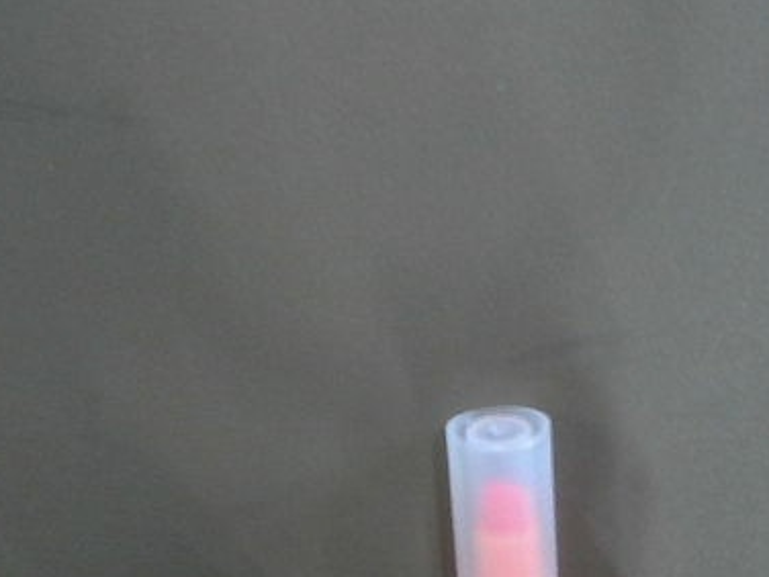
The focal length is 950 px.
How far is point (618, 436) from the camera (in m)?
0.15
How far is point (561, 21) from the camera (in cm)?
13.8
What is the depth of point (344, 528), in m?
0.15
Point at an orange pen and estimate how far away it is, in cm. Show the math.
Pixel: (502, 467)
Endpoints: (456, 563), (554, 559)
Size in the image = √((554 − 456)² + (563 − 559)²) = 98 px
Actual size ≈ 1.5 cm
Depth = focal length × actual size / size in the image = 950 × 1.5 / 98 = 14.5 cm
